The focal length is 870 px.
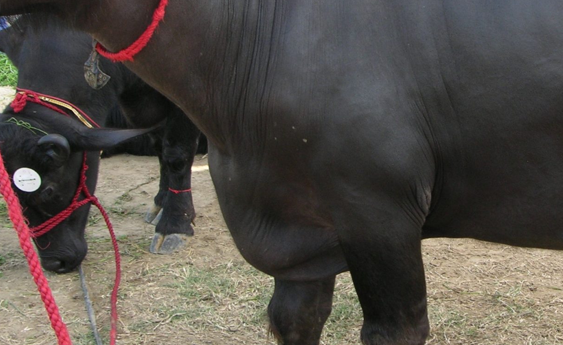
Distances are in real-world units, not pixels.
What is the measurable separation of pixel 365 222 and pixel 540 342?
1693mm

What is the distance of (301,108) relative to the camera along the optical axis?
2.49m

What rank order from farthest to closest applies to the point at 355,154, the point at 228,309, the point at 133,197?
the point at 133,197 → the point at 228,309 → the point at 355,154

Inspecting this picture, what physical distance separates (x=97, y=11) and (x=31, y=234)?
2.25m

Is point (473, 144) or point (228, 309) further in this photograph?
point (228, 309)

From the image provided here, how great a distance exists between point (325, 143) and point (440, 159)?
0.37 meters

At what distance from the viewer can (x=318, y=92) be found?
2469mm

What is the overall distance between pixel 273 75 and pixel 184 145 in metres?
2.80

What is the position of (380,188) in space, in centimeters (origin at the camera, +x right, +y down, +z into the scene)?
(29, 5, 250)

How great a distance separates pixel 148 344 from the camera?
160 inches

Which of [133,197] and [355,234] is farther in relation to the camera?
[133,197]

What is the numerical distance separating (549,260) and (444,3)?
8.70 feet

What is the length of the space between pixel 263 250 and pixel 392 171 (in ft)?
1.86

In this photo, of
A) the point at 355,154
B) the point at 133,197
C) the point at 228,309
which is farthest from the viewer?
the point at 133,197

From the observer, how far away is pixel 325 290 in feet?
10.5

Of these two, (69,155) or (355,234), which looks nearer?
(355,234)

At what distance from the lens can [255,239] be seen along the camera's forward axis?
2817 millimetres

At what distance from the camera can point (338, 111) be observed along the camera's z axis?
245cm

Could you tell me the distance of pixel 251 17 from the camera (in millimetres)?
2607

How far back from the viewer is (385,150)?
2.45 meters

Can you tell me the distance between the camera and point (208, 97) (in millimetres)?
2702

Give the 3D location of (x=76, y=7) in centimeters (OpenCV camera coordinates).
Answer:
(-57, -46, 250)

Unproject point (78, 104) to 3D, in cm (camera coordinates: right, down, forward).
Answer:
(-106, -36, 474)
